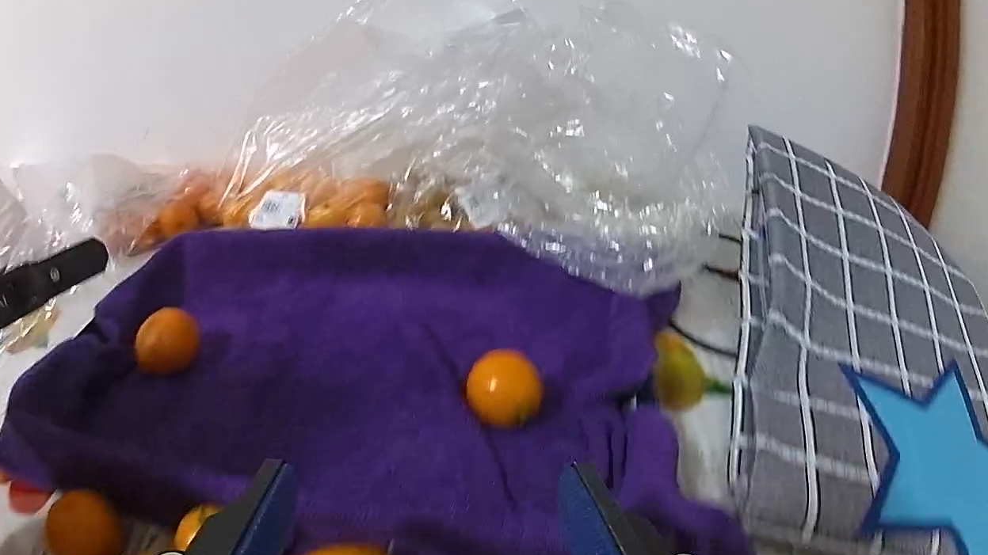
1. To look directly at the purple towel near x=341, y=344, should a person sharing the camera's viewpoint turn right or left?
left
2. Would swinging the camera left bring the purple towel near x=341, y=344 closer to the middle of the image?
yes
